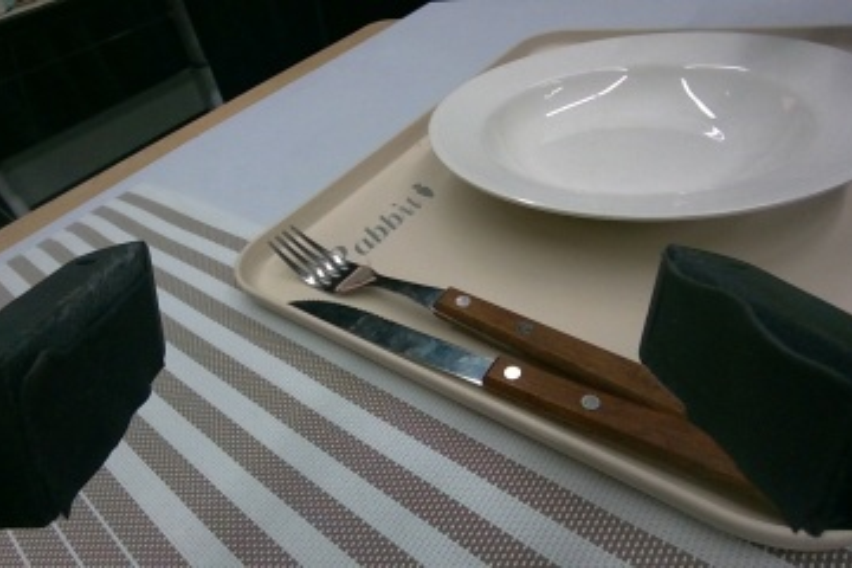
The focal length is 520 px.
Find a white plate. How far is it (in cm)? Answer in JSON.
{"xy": [675, 124], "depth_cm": 31.2}
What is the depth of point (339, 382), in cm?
21.3
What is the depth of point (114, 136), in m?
1.713
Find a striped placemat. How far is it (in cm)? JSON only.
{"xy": [292, 460], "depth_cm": 18.9}
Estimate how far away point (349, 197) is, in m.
0.326
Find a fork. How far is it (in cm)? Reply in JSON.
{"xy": [327, 270], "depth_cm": 26.9}
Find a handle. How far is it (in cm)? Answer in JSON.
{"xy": [652, 431], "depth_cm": 15.4}
